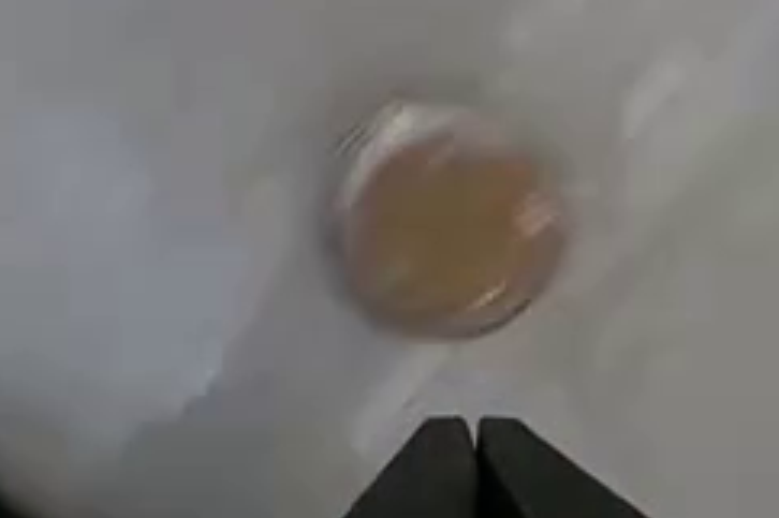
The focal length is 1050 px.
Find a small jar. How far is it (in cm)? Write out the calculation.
Position in the image: (452, 220)
Edges: (329, 220), (568, 220)
Span in the image = 568 - 329 = 239 px
Real span ≈ 5.0 cm
Depth = focal length · real span / span in the image = 1050 · 5.0 / 239 = 22.0 cm
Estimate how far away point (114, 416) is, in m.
0.230
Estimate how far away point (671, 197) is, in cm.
21.9
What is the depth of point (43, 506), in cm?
23.5
